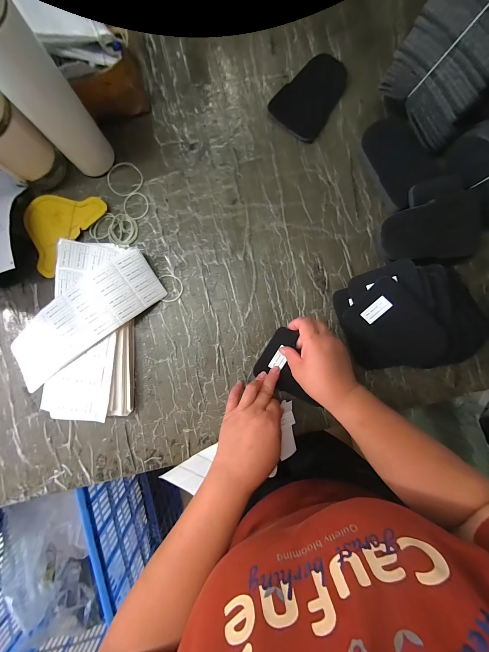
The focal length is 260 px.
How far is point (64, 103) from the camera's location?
304mm

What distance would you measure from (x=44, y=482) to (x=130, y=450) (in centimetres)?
14.0

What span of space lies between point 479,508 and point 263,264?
392 millimetres

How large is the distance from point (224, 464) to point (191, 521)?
0.225 feet

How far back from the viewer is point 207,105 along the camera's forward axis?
41.9 centimetres

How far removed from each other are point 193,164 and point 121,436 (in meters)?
0.456

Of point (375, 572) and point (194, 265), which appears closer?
point (375, 572)

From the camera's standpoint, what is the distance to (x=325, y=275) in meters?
0.424

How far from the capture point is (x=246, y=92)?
418 mm

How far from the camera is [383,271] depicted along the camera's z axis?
14.80 inches

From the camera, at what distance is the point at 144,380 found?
0.417 meters

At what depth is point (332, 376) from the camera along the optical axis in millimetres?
329

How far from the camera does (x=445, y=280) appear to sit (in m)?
0.363

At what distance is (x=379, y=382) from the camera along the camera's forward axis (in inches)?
16.45

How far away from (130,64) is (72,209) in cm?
21.3

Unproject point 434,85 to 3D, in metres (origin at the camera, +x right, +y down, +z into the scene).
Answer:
(0.253, -0.320, 0.343)

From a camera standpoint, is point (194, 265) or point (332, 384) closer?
point (332, 384)

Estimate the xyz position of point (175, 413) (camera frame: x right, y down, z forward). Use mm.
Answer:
(-111, 142, 415)

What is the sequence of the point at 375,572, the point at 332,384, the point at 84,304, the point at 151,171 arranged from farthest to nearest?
the point at 151,171, the point at 84,304, the point at 332,384, the point at 375,572

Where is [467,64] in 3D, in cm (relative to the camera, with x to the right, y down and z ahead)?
(27.3, -32.1, 31.7)

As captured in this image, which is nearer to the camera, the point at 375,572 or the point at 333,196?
the point at 375,572

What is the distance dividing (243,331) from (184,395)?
0.141 meters

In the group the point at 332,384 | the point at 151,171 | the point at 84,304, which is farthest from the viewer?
the point at 151,171
